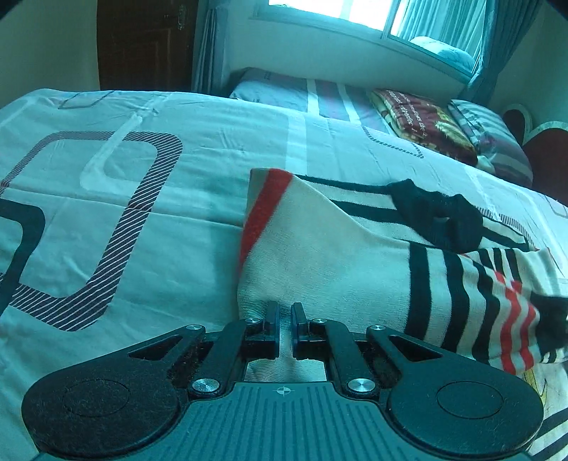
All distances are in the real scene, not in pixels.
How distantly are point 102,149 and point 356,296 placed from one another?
1.049 feet

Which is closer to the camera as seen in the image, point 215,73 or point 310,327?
point 310,327

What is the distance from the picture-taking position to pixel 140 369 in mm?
61

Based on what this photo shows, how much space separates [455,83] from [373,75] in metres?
0.657

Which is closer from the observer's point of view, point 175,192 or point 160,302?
point 160,302

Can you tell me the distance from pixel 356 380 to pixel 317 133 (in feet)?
1.135

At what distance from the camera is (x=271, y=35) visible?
4.288 ft

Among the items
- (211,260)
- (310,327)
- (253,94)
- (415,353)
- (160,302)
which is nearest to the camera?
(415,353)

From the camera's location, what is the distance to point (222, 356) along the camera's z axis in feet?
0.248

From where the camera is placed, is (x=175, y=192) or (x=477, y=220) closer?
(x=175, y=192)

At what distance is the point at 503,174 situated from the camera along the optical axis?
1048mm

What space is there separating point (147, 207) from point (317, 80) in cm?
169.5

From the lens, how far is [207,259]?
7.71 inches

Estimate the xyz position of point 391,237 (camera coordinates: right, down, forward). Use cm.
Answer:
(10.2, -0.7, 23.9)

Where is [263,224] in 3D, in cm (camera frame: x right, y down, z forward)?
(-1.5, -1.5, 19.3)

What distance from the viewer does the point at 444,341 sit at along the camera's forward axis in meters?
0.162

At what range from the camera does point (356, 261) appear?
0.662ft

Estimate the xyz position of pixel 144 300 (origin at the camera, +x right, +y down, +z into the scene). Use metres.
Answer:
(-0.097, 0.039, 0.165)

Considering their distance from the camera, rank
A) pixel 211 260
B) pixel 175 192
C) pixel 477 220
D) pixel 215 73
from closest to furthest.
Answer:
1. pixel 211 260
2. pixel 175 192
3. pixel 477 220
4. pixel 215 73

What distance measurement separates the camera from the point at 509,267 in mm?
244

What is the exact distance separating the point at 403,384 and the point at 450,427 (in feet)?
0.064

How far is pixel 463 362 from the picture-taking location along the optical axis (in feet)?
0.204

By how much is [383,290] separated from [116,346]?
0.188m
